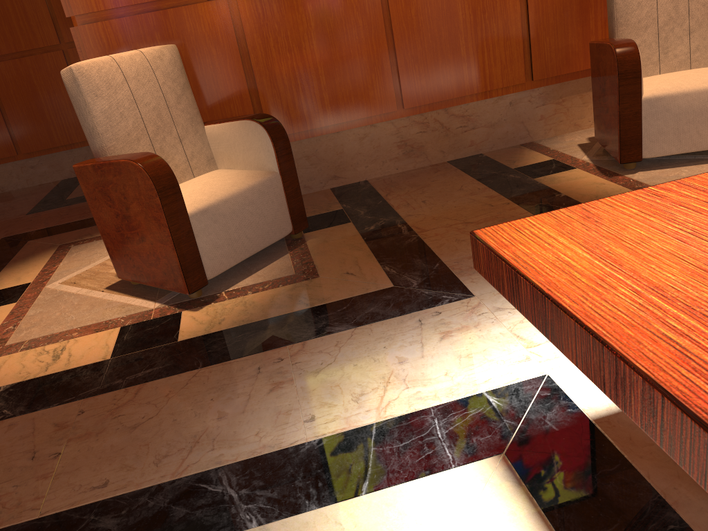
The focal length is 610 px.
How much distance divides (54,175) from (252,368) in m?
4.28

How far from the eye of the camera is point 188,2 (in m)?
3.14

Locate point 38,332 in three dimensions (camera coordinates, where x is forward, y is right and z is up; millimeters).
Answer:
(2452, -1263, -368)

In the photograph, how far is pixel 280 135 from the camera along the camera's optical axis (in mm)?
2740

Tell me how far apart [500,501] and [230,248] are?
1.61m

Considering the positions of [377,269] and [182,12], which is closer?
[377,269]

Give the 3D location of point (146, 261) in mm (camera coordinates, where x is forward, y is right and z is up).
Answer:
(2509, -848, -85)

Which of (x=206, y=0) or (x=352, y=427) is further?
(x=206, y=0)

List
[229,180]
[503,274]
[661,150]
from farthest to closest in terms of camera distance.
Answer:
[661,150] → [229,180] → [503,274]

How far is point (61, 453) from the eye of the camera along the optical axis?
168 centimetres

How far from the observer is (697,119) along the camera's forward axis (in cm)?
282

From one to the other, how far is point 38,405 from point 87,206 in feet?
8.65

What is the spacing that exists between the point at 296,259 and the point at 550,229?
1.65m

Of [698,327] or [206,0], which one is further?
[206,0]

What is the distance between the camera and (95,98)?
2.53 m

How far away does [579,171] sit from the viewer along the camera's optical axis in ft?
10.2

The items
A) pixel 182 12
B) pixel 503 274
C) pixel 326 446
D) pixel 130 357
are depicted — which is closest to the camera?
pixel 503 274

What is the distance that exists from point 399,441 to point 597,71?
2452mm

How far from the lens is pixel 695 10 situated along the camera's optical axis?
303 centimetres

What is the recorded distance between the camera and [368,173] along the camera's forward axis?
3643mm

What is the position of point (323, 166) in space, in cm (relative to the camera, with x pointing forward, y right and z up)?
(358, -18, 43)

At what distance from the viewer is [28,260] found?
3378 mm

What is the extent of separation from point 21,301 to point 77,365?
89 cm
